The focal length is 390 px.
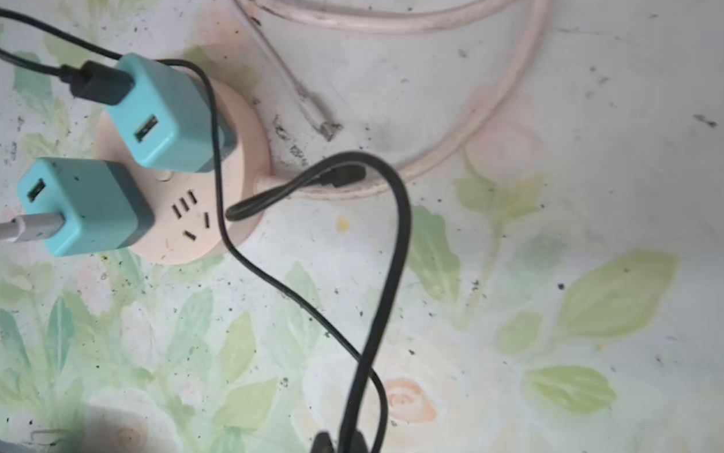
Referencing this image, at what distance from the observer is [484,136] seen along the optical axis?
190 mm

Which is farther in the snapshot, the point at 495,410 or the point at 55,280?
the point at 55,280

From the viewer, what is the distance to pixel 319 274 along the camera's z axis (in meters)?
0.216

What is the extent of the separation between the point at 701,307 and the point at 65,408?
392mm

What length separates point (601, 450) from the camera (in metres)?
0.188

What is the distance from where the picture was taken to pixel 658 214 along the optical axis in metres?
0.176

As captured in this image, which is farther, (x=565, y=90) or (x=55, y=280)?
(x=55, y=280)

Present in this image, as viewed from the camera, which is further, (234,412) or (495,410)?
(234,412)

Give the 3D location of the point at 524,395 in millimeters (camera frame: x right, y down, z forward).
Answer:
(79, 78, 195)

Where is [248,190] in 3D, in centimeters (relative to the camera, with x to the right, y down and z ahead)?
(-5.9, -1.7, 19.9)

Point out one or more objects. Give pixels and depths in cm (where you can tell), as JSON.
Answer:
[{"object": "thin black cable", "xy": [350, 156]}, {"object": "round peach socket hub", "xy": [191, 224], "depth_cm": 20.2}]

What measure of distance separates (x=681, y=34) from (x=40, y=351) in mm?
422

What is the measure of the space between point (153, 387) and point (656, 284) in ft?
0.954

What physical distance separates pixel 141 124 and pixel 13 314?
0.243 metres

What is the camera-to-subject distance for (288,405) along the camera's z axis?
0.228m

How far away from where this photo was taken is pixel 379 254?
8.16 inches

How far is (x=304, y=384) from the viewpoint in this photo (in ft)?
0.734

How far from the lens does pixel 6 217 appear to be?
276mm
